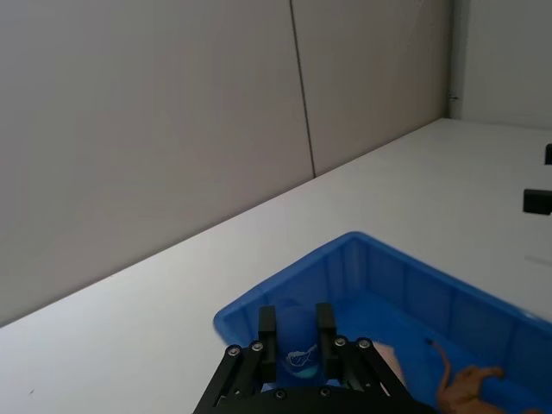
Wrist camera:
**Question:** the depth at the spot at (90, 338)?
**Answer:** 14.8 inches

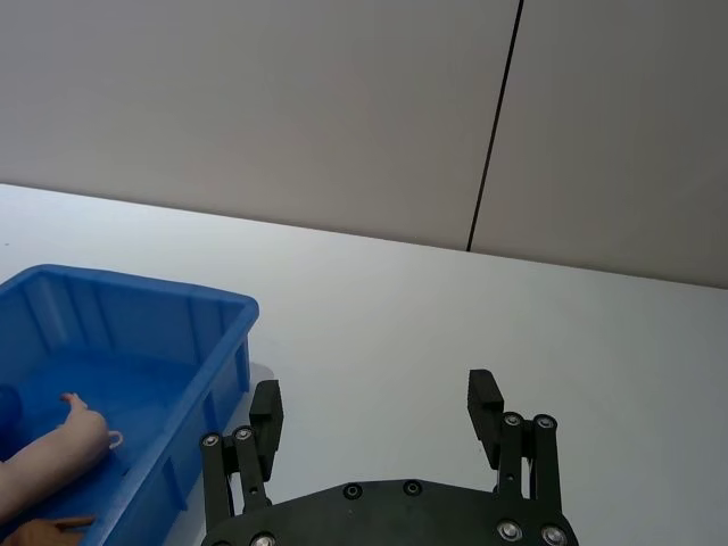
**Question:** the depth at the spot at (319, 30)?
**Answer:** 18.0 inches

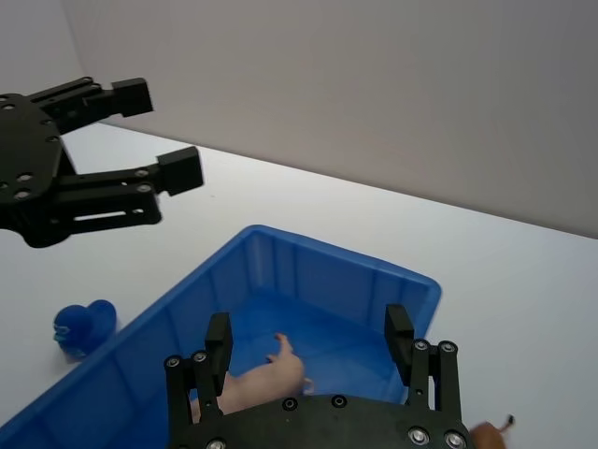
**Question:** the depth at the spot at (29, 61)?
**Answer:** 26.1 inches

